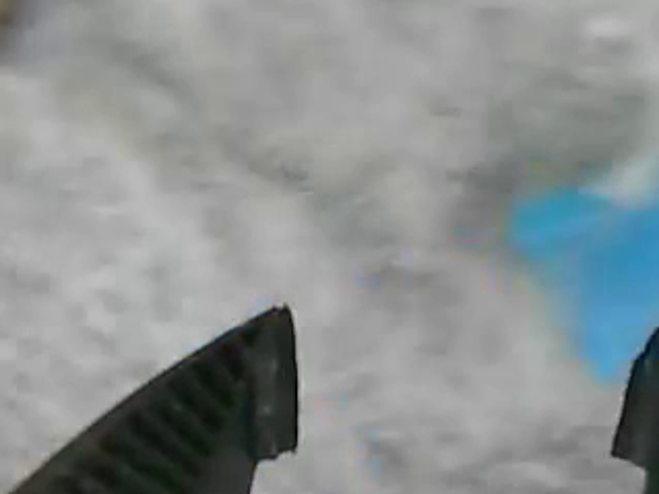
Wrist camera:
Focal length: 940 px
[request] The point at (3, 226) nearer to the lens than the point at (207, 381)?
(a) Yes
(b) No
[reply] b
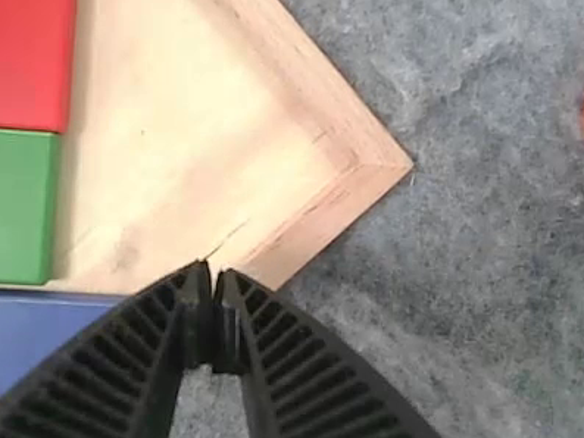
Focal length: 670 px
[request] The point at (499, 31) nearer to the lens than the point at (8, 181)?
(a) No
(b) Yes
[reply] a
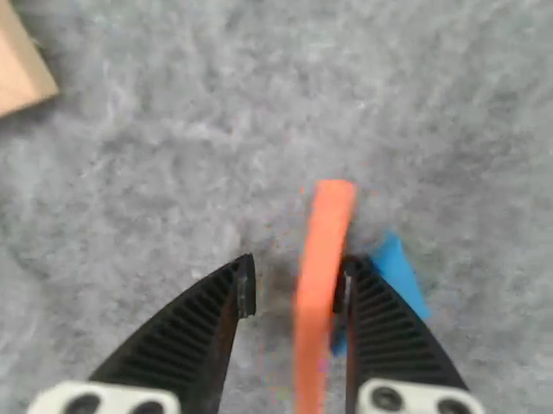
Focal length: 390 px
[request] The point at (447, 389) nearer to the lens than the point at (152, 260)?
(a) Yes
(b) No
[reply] a
